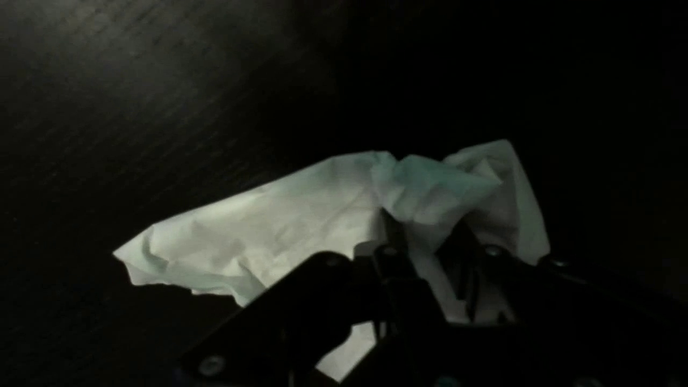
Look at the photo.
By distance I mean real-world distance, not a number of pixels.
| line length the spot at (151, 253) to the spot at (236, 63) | 3.3 inches |
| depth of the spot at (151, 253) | 6.4 inches |
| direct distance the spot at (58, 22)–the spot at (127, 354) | 6.1 inches |
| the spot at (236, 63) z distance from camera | 5.6 inches |
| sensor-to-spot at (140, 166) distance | 6.2 inches |
